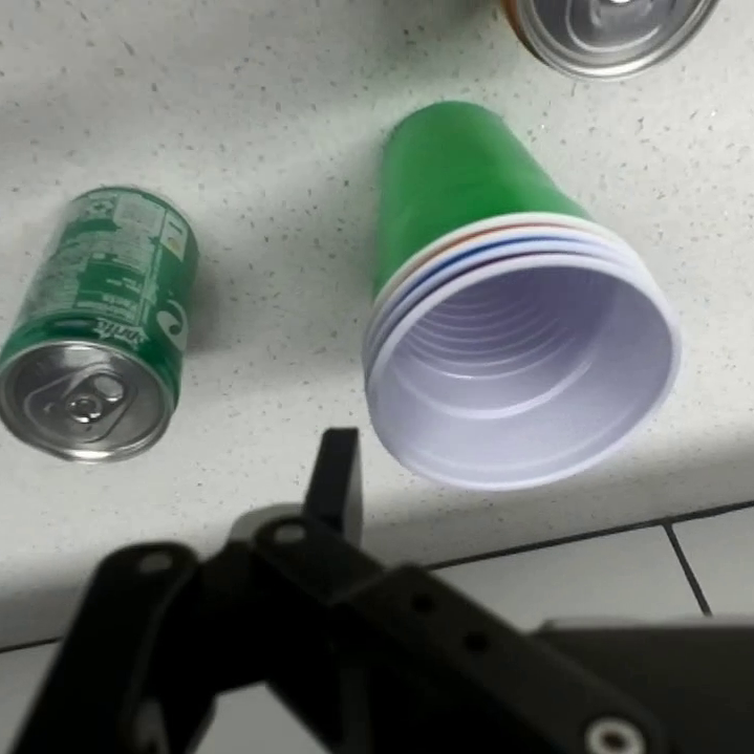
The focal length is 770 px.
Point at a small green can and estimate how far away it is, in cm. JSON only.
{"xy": [92, 351], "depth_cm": 24.4}
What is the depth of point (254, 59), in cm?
28.7
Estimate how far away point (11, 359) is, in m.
0.241
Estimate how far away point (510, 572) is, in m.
0.515
